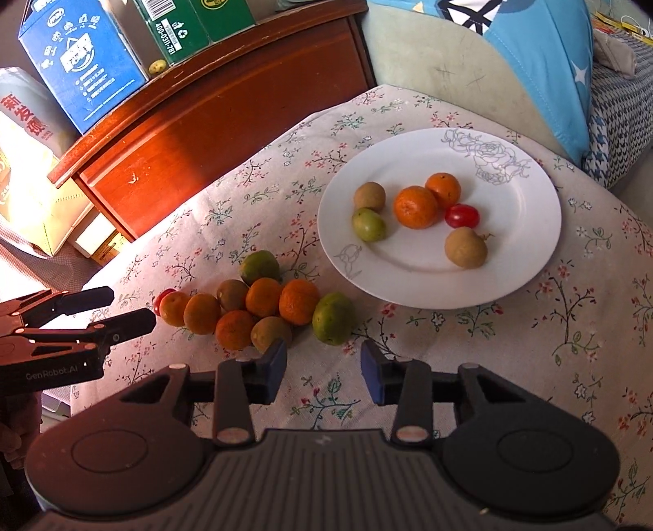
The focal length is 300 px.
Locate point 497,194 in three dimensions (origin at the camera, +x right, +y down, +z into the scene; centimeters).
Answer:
(14.5, -6.6, 21.5)

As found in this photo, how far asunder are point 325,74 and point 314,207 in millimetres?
234

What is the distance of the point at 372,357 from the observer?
0.346ft

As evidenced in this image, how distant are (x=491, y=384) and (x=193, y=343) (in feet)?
0.762

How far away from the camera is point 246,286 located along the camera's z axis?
23.8 centimetres

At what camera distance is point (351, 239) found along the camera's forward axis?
0.766 ft

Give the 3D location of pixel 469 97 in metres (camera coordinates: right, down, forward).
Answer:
(0.170, -0.204, 0.278)

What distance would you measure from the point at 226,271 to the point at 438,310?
0.190m

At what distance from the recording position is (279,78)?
0.344 meters

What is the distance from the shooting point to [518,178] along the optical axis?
8.22 inches

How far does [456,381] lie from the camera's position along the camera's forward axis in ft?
0.267

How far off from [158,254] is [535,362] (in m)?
0.392

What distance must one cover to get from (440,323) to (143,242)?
1.258 ft

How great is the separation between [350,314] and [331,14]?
14.96 inches

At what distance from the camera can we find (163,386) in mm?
75

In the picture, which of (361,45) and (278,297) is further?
(361,45)

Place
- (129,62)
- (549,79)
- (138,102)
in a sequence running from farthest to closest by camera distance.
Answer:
(129,62)
(138,102)
(549,79)

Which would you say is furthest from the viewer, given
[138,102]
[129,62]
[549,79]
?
[129,62]

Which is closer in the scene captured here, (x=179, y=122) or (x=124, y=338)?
(x=124, y=338)

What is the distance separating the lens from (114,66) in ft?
0.928

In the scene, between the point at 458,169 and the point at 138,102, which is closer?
the point at 458,169

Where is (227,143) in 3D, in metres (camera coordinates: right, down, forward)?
(-0.129, -0.180, 0.375)

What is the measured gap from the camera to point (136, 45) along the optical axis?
0.326 m
